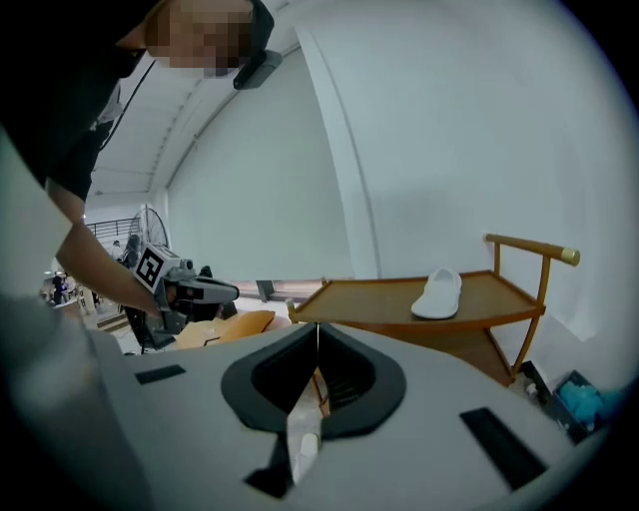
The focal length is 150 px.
1. What's the camera depth reading for the point at (x=331, y=282), in millimeters? Return JSON.
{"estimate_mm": 631}
2. Can you estimate how far the point at (x=331, y=282) is from the point at (x=381, y=209), in millimeters? Return JSON.
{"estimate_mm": 361}
3. Quick one: depth of the point at (x=187, y=220), in millimeters? Return JSON.
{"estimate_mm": 1659}
